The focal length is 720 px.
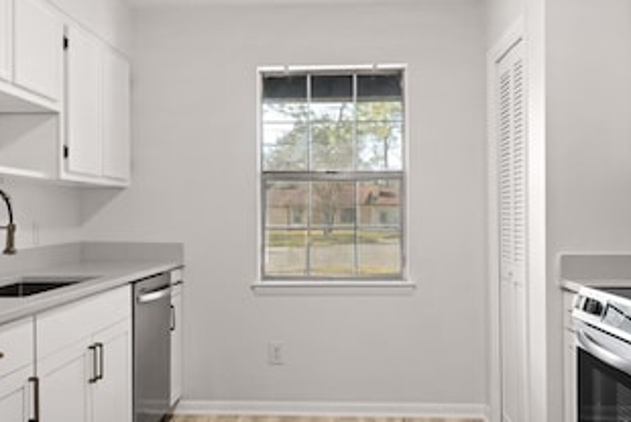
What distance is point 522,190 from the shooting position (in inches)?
137

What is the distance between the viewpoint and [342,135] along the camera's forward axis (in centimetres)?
449

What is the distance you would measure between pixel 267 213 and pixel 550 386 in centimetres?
209

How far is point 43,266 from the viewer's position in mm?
3750

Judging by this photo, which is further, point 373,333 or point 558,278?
point 373,333

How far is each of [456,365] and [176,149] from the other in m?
2.13

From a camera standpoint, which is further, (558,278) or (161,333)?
(161,333)

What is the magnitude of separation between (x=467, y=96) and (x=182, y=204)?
1.84 meters

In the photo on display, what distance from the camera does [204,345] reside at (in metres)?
4.39

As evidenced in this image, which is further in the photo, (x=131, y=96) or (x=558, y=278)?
(x=131, y=96)

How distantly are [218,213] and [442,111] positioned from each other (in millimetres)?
1481

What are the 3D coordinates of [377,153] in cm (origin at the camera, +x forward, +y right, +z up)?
(447, 38, 35)

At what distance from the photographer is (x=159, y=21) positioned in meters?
4.44

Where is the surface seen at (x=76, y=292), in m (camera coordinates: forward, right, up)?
(2.71, -0.90, -0.31)

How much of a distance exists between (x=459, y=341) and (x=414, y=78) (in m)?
1.59

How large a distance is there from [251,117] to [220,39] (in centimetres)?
51

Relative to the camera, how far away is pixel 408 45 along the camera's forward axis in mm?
4346

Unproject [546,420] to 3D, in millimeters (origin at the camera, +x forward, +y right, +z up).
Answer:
(3031, 963, -874)

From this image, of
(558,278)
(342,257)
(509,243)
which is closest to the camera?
(558,278)

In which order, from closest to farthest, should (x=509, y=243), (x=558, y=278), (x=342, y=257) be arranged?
(x=558, y=278), (x=509, y=243), (x=342, y=257)

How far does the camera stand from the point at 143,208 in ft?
14.5

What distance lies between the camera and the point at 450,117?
4.31 metres

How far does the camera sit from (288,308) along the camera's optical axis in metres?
4.37
